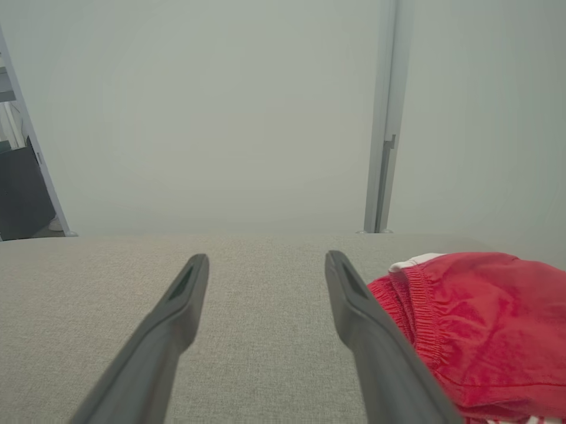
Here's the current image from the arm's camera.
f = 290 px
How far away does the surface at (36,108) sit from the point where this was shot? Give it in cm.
79.1
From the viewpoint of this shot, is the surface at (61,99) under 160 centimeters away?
yes
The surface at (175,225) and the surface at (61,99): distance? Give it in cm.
46.4
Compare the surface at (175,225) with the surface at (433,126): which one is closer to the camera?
surface at (433,126)
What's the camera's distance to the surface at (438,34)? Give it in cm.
68.8
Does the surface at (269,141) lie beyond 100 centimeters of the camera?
no
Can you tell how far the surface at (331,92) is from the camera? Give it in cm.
74.2
